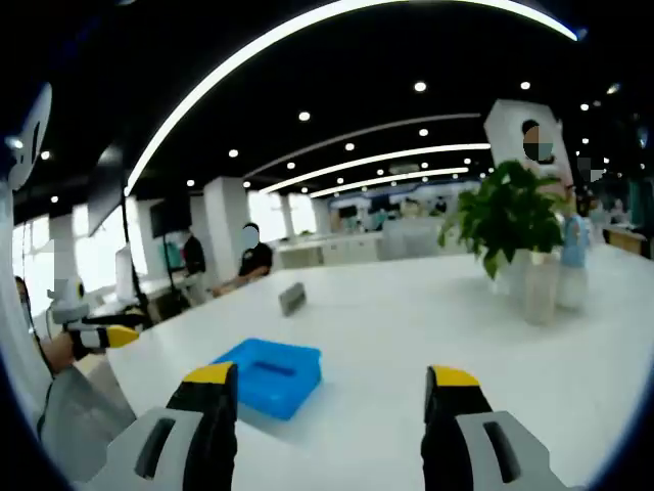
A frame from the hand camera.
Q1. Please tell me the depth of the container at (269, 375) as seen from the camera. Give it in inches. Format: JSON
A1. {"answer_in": 13.1}

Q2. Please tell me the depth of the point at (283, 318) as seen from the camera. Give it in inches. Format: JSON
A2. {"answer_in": 23.5}

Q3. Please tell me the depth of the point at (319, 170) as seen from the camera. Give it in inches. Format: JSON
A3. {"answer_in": 185.5}

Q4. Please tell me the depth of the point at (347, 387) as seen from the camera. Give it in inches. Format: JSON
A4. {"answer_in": 11.3}

